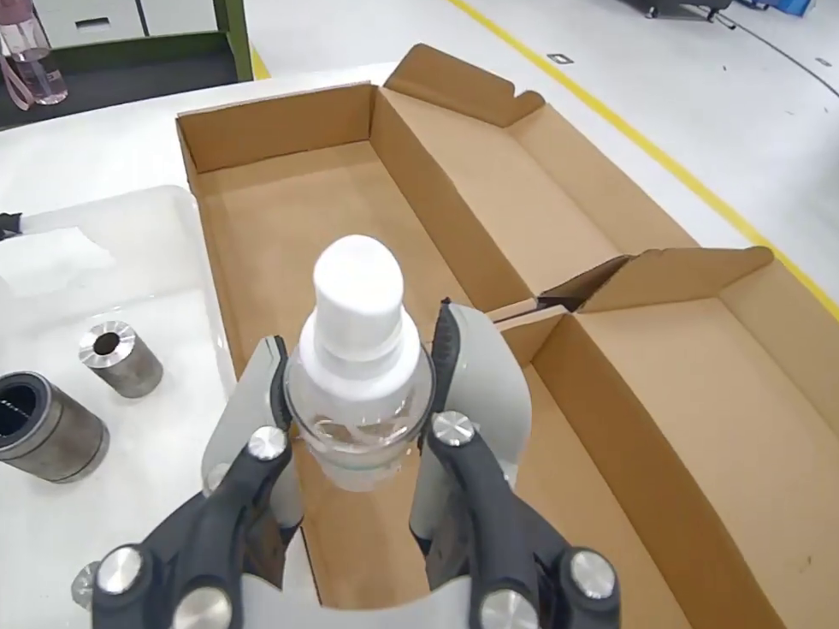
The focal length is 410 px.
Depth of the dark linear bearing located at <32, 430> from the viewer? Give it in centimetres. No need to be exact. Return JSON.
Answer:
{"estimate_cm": 22}
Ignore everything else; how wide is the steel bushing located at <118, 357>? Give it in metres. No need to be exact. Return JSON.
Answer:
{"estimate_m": 0.04}
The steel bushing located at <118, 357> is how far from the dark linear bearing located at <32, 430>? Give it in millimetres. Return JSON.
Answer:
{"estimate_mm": 65}
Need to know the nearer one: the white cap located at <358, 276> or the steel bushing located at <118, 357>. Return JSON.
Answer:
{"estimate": "white cap"}
